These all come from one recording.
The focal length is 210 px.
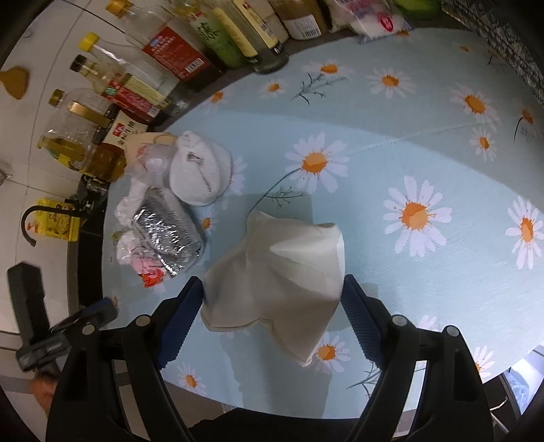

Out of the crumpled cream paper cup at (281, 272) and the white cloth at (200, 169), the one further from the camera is the white cloth.
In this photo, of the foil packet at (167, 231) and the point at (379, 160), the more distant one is the foil packet at (167, 231).
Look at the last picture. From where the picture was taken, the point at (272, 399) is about fifteen centimetres away.
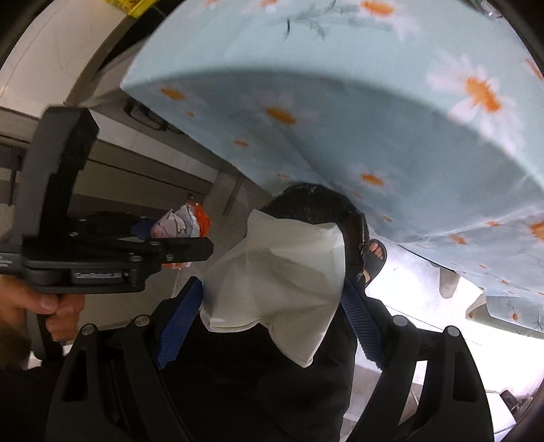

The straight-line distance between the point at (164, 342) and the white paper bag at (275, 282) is six centimetres.
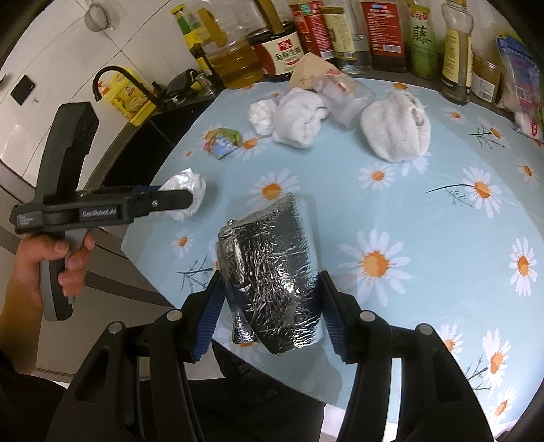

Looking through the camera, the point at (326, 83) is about nineteen centimetres away.
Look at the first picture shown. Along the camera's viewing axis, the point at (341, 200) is sixteen centimetres out.
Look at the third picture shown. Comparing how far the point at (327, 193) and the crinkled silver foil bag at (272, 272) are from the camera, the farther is the point at (327, 193).
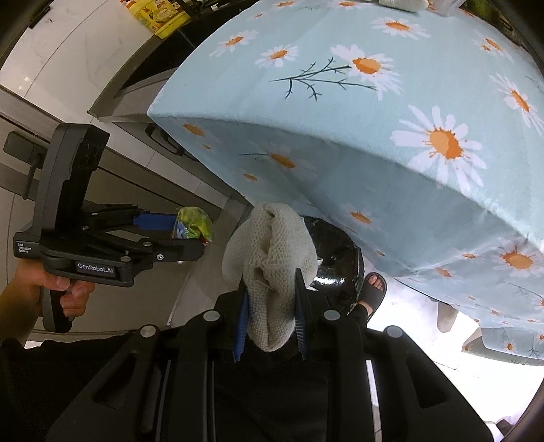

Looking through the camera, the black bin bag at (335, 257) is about forty-seven centimetres away.
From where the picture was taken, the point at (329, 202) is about twenty-one centimetres away.
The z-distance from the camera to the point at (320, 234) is forty-five centimetres.
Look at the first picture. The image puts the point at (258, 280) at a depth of ten centimetres.
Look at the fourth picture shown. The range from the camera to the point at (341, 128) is ten centimetres.
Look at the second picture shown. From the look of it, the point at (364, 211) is thirty-three centimetres from the camera.
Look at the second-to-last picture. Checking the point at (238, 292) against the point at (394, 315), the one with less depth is the point at (238, 292).
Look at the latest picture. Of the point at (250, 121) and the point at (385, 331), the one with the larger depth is the point at (250, 121).
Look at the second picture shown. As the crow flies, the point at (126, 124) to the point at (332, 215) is seventy-two centimetres.
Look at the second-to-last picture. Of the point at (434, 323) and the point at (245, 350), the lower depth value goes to the point at (434, 323).
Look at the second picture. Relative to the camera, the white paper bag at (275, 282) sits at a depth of ten centimetres.
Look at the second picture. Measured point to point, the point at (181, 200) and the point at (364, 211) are eighty-nine centimetres apart.
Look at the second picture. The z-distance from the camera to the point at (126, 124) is fifty-three centimetres.
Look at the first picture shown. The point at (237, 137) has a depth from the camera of twenty-three centimetres.
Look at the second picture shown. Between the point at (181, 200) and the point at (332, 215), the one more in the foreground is the point at (332, 215).
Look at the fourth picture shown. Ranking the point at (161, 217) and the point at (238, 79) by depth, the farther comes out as the point at (161, 217).
